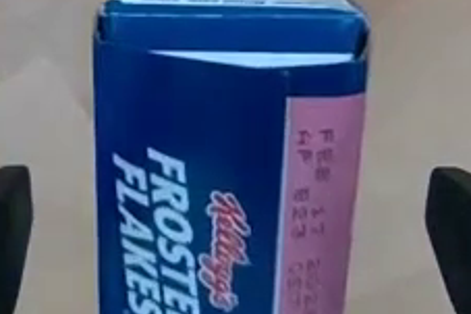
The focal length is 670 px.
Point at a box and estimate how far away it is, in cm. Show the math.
Pixel: (229, 36)
Opposite edges: (96, 192), (355, 192)
Size in the image = 355 - 96 = 259 px
True size: about 4.0 cm
Distance from the camera = focal length * true size / size in the image = 670 * 4.0 / 259 = 10.3 cm
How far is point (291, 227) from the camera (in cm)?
10.0
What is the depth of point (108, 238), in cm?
10.7
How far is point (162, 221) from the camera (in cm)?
10.2
